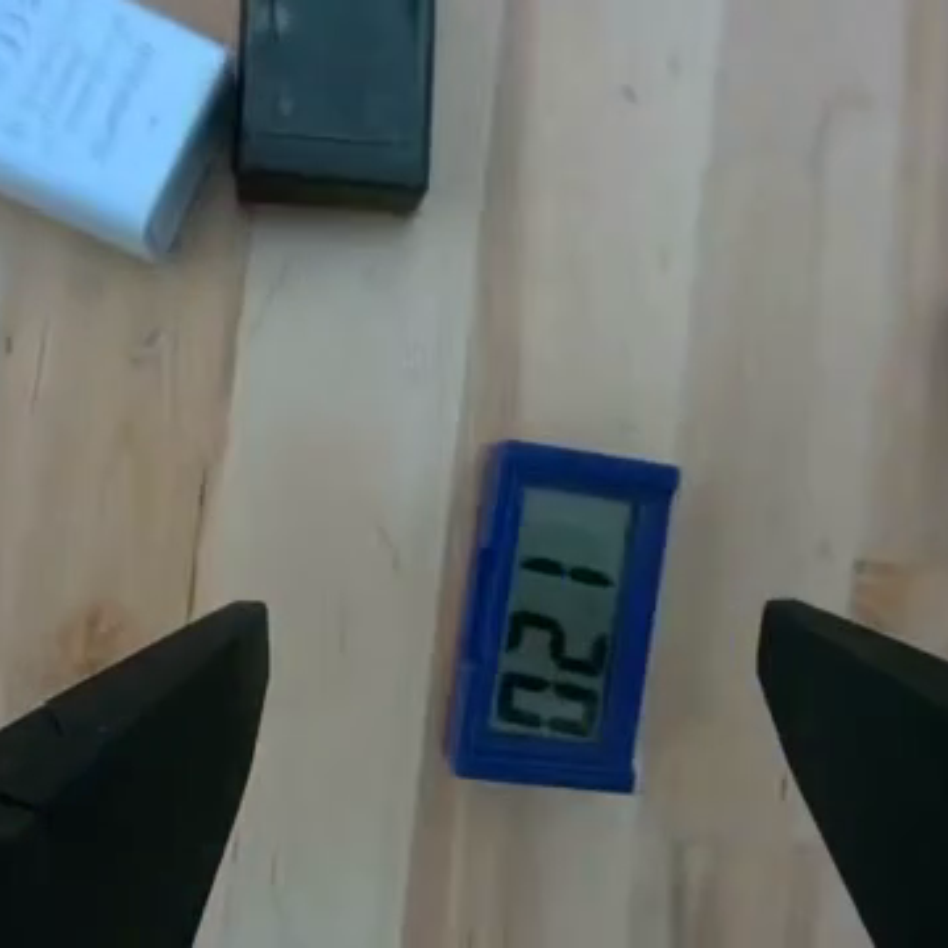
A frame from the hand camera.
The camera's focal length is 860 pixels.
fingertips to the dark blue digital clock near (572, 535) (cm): 4.5
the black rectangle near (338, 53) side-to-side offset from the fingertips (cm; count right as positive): -2.8
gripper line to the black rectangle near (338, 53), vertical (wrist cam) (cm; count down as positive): -7.4
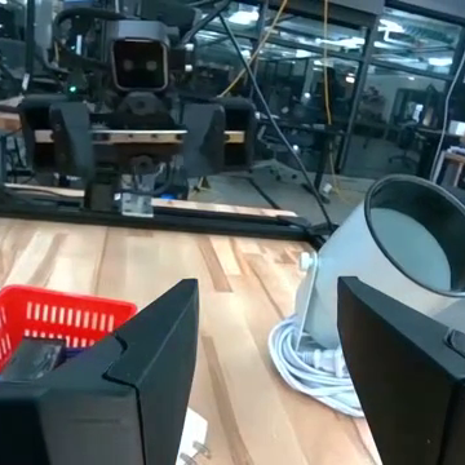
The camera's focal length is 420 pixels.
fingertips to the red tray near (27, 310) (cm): 31.7
